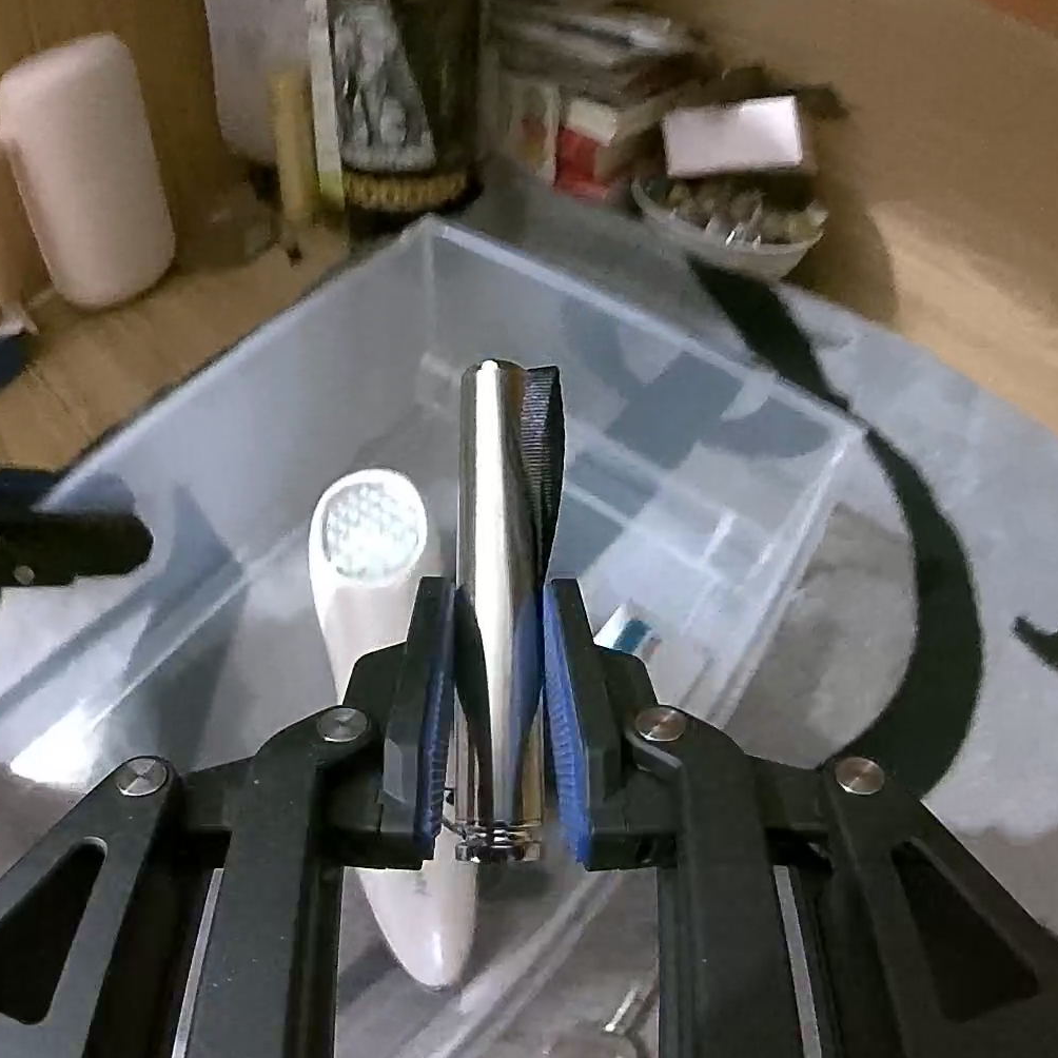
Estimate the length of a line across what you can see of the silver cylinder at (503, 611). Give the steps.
Real size: about 1.5 cm
Edges: (458, 611), (540, 611)
Apparent size = 540 - 458 = 82 px
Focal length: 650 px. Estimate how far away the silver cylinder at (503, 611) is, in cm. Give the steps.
Depth = focal length * real size / apparent size = 650 * 1.5 / 82 = 11.9 cm
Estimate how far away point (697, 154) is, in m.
0.303
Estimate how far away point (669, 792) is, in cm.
6.9
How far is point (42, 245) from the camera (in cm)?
29.8
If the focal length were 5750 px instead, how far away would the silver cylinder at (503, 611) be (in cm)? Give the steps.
Depth = focal length * real size / apparent size = 5750 * 1.5 / 82 = 105.2 cm
